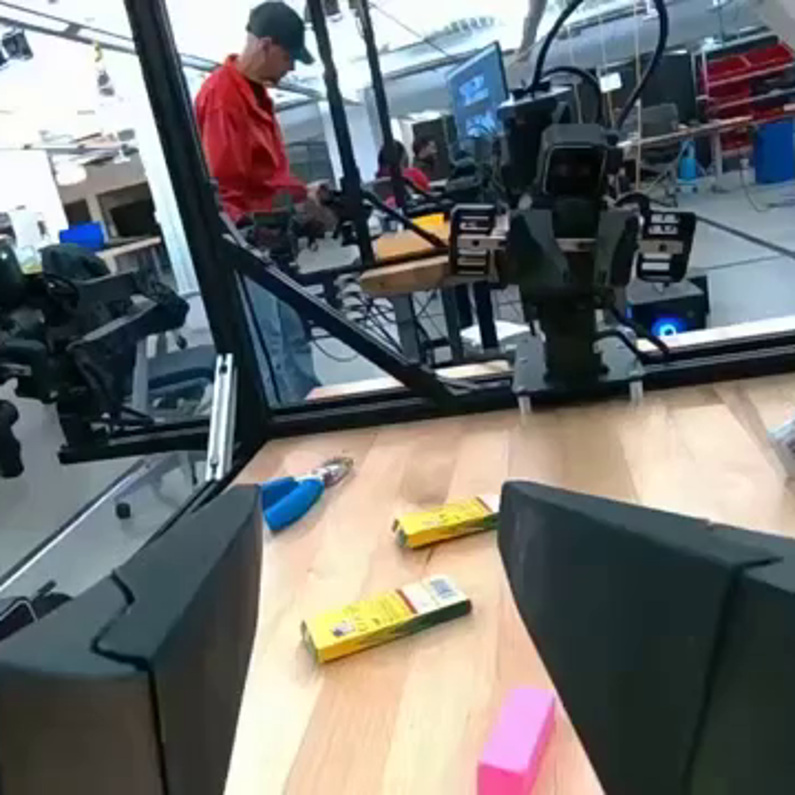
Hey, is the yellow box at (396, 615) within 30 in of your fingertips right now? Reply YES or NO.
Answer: YES
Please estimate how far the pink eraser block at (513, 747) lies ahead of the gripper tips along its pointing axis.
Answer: 14.1 cm
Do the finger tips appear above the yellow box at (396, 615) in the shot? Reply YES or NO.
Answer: YES
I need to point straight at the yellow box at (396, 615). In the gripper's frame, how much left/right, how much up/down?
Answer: 3.3 cm to the right; 21.7 cm down
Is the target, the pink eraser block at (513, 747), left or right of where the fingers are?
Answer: Right
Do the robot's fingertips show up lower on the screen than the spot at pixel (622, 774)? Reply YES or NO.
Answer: NO
